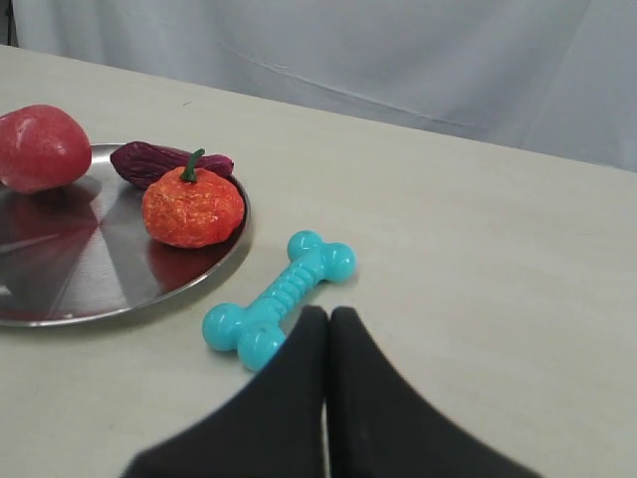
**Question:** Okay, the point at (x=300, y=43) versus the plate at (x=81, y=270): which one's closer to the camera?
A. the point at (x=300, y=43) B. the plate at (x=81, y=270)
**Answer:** B. the plate at (x=81, y=270)

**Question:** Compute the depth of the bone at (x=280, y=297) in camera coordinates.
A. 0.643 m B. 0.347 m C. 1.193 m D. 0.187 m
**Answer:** B. 0.347 m

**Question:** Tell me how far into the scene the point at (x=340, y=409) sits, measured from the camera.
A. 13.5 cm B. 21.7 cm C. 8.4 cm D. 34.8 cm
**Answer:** C. 8.4 cm

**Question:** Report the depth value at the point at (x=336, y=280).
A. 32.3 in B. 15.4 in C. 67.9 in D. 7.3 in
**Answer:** B. 15.4 in

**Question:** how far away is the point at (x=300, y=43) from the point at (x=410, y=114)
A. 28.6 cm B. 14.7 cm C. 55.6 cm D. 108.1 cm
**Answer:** A. 28.6 cm

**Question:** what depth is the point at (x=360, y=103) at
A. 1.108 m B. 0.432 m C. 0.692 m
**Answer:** A. 1.108 m

